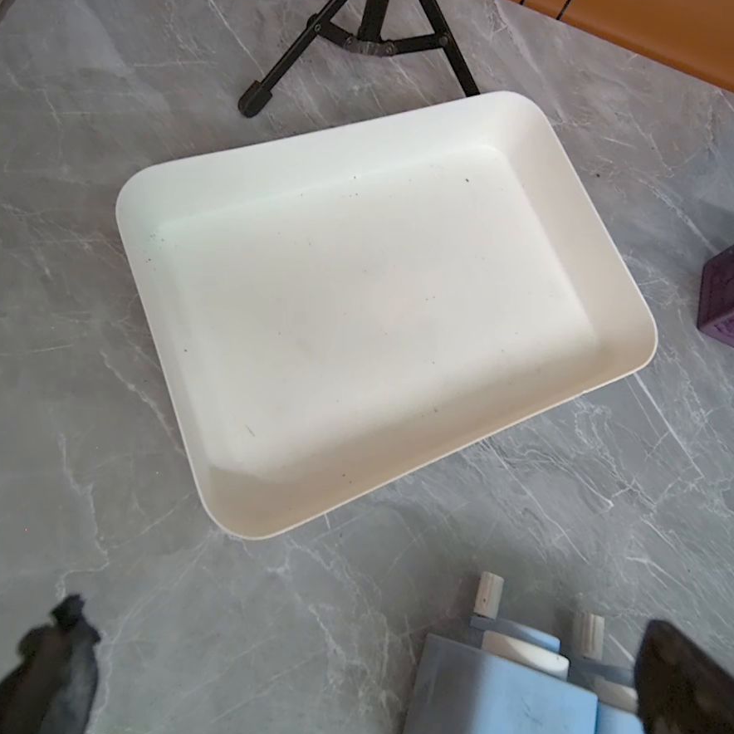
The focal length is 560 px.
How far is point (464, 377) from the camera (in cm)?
33.7
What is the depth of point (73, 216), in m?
0.32
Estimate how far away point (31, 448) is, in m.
0.28
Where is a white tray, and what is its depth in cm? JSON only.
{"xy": [391, 294], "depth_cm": 34.4}
